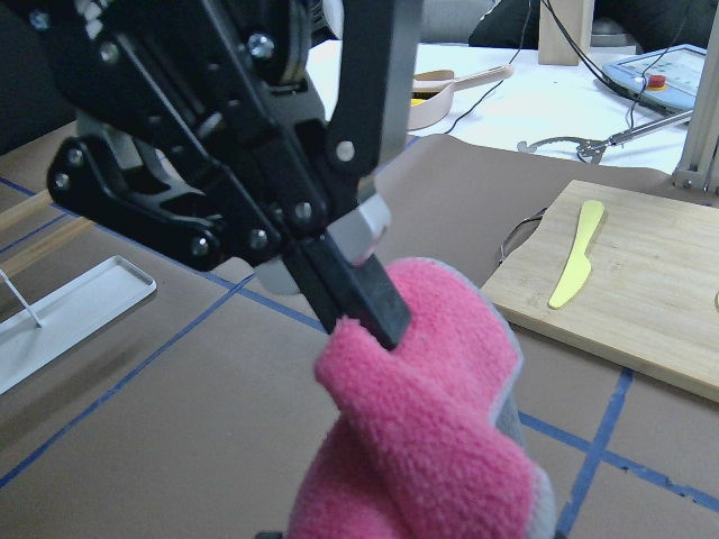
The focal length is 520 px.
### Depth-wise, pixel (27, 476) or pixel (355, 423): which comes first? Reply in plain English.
Of pixel (27, 476) and pixel (355, 423), the shallower in depth is pixel (355, 423).

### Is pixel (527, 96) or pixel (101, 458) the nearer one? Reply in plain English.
In the depth comparison of pixel (527, 96) and pixel (101, 458), the closer one is pixel (101, 458).

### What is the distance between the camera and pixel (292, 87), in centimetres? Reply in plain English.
In camera coordinates, pixel (292, 87) has a depth of 15.3 centimetres.

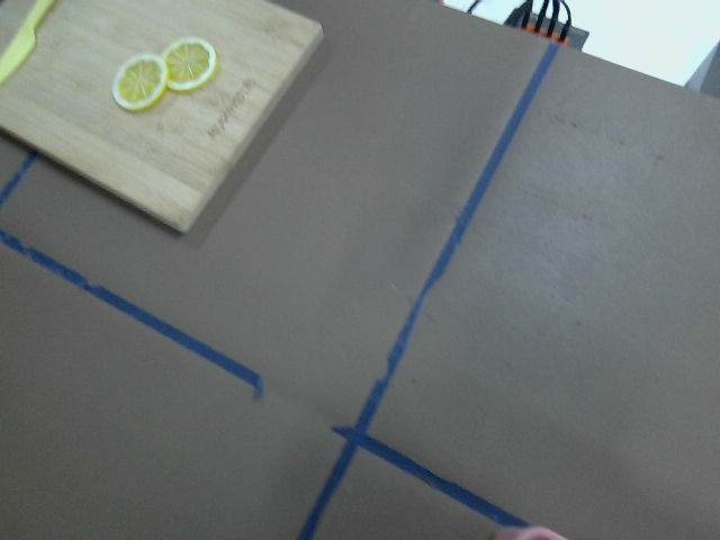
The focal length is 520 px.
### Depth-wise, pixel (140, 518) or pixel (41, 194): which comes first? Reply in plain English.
Of pixel (140, 518) and pixel (41, 194), the shallower in depth is pixel (140, 518).

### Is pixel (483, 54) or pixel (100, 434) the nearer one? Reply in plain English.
In the depth comparison of pixel (483, 54) and pixel (100, 434), the closer one is pixel (100, 434).

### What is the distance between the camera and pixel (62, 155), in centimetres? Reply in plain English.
In camera coordinates, pixel (62, 155) has a depth of 48.2 centimetres.

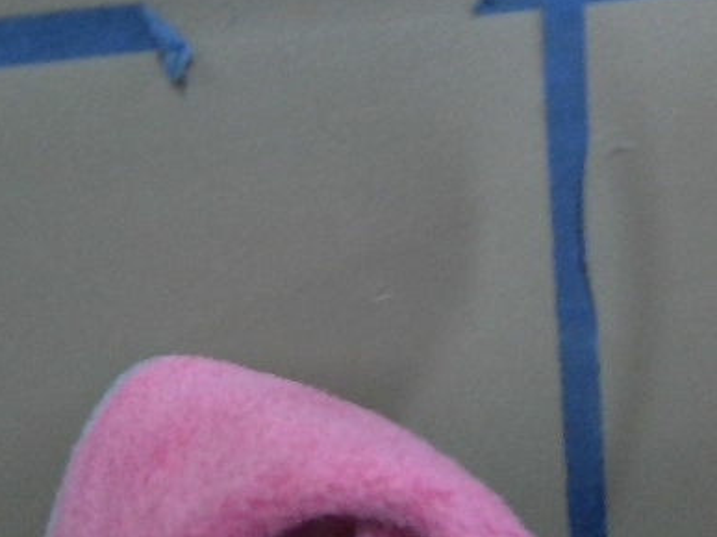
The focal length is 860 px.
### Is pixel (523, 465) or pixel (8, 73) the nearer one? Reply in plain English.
In the depth comparison of pixel (523, 465) and pixel (8, 73), the closer one is pixel (8, 73).

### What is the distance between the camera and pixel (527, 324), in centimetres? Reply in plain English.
In camera coordinates, pixel (527, 324) has a depth of 19.6 centimetres.

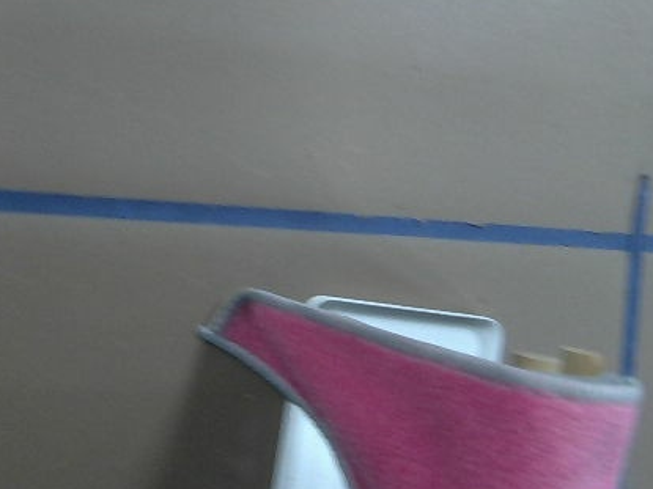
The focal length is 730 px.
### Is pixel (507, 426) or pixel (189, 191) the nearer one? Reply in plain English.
In the depth comparison of pixel (507, 426) and pixel (189, 191), the closer one is pixel (507, 426).

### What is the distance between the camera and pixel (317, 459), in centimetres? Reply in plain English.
In camera coordinates, pixel (317, 459) has a depth of 35.9 centimetres.

